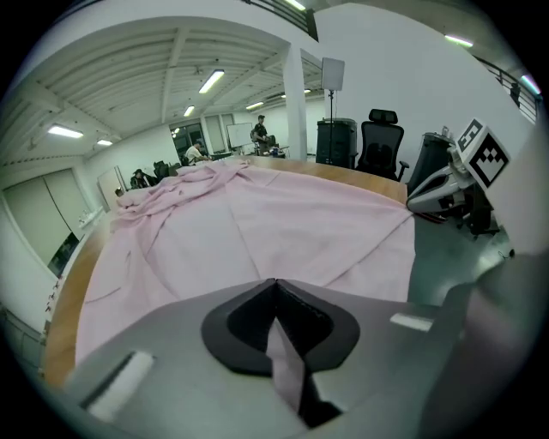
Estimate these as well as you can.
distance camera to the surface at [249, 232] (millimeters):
186
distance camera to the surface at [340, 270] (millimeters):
123
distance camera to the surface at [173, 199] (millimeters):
320
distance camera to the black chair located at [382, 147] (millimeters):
1173
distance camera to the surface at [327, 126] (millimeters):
1592
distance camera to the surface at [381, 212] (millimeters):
182
